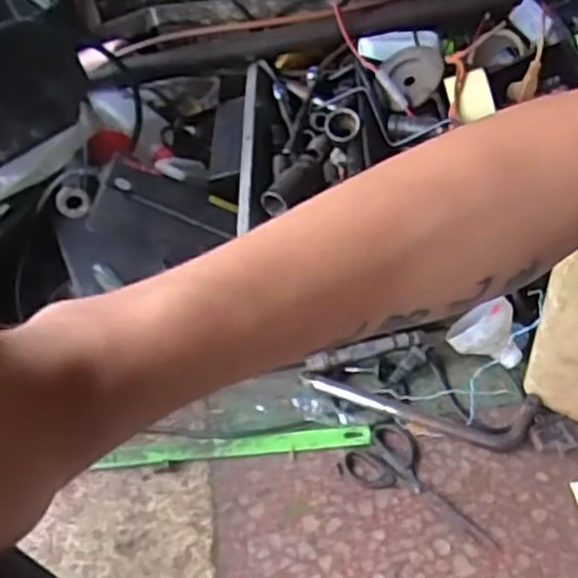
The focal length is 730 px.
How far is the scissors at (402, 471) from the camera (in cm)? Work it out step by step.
Edge pixels: (338, 468), (498, 544)
Actual size across the view ≈ 15.9 cm
Apparent size = √((498 − 338)² + (544 − 468)²) = 177 px
Depth = focal length × actual size ÷ apparent size = 730 × 15.9 ÷ 177 = 65.6 cm
